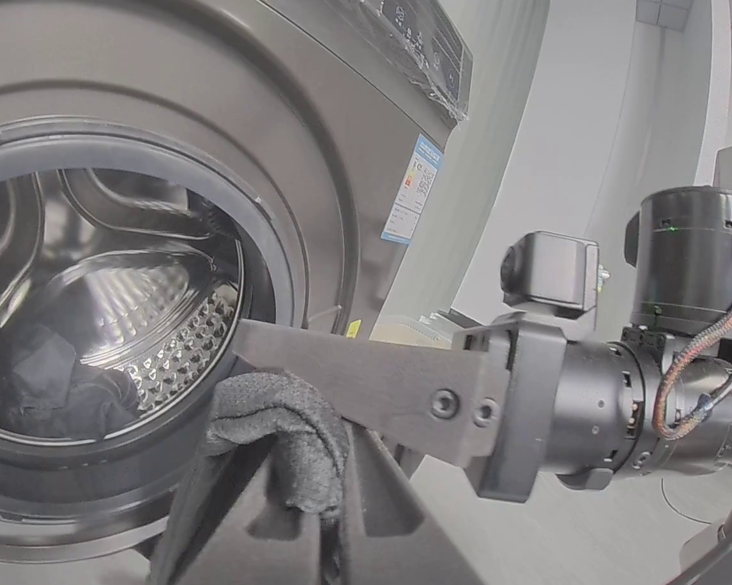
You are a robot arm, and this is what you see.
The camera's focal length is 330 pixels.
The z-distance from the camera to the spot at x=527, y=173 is 2202 millimetres.
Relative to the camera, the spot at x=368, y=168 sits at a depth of 263 millimetres.
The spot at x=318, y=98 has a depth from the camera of 190 millimetres.
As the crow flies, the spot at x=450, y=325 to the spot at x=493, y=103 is 1546 millimetres.
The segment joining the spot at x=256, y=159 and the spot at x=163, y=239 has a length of 334 millimetres.
